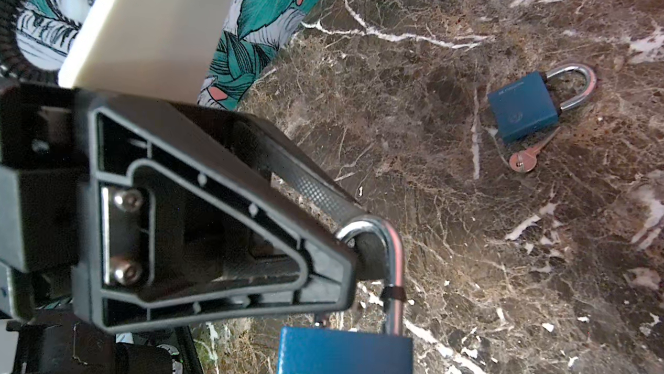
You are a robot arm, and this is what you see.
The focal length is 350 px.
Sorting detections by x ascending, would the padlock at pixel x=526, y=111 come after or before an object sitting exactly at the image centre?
after
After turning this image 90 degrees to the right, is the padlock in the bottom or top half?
bottom
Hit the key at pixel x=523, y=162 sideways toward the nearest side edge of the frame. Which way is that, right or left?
right
